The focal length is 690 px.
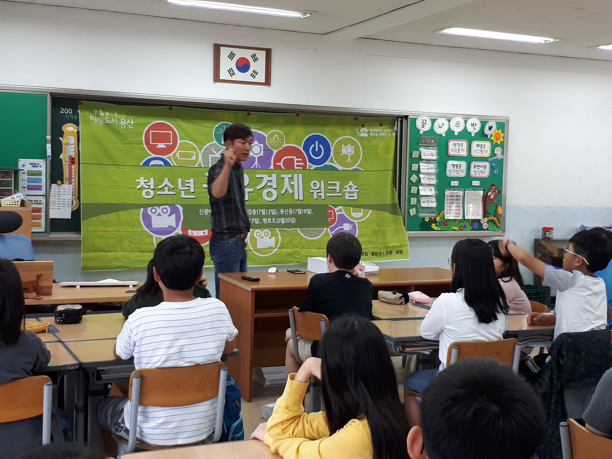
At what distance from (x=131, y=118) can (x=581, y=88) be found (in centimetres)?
491

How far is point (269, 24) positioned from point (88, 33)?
5.03 feet

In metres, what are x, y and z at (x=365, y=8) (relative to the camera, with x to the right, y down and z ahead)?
(0.47, -1.75, 5.40)

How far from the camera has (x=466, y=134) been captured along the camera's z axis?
7085mm

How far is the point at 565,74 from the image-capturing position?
7516mm

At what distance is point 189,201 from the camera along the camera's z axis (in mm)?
6164

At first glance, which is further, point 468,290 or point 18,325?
point 468,290

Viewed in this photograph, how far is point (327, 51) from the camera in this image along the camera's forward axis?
6.49 meters

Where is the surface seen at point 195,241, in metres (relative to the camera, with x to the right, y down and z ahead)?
(-0.47, 0.05, 2.96)

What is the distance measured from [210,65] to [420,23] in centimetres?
187

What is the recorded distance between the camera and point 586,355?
123 inches

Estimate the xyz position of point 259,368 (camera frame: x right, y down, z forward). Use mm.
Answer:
(-352, 1044, 5252)

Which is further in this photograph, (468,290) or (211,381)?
(468,290)

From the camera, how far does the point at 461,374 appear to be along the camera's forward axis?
1.27m

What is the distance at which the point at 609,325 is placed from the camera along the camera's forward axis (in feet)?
12.7

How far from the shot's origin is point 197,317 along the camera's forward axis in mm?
2710

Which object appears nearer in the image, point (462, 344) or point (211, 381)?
point (211, 381)

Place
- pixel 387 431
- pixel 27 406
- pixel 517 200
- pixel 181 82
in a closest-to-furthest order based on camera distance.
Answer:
pixel 387 431, pixel 27 406, pixel 181 82, pixel 517 200

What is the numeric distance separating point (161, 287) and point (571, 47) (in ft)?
18.3

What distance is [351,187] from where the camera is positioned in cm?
679

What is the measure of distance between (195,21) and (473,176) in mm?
3236

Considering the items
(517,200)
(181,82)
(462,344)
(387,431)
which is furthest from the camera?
(517,200)

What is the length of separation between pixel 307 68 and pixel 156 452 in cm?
502
